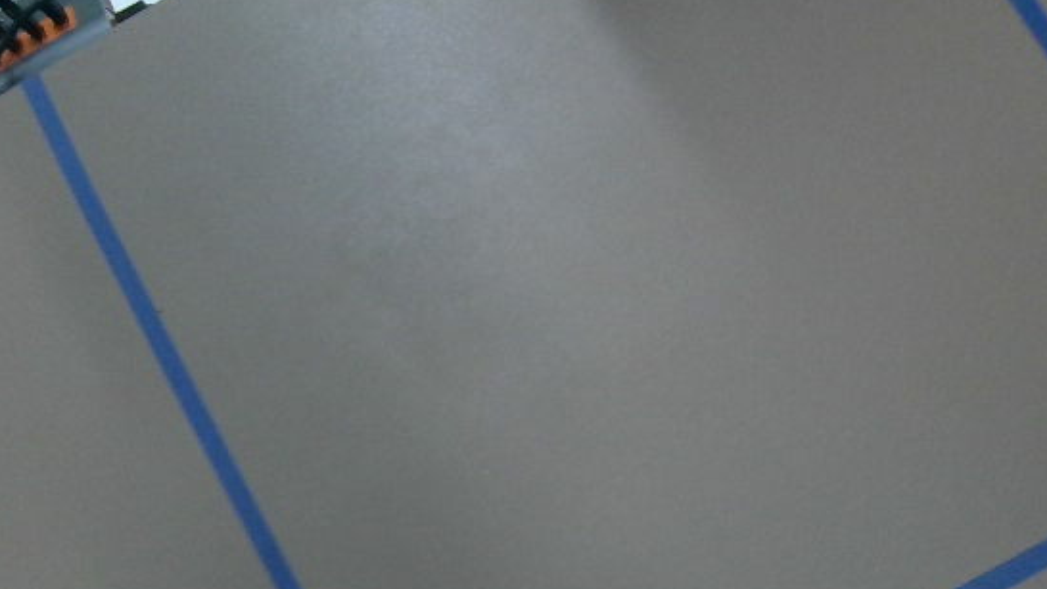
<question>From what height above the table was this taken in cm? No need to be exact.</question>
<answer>~38cm</answer>
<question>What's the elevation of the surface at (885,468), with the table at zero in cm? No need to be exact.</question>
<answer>~0cm</answer>
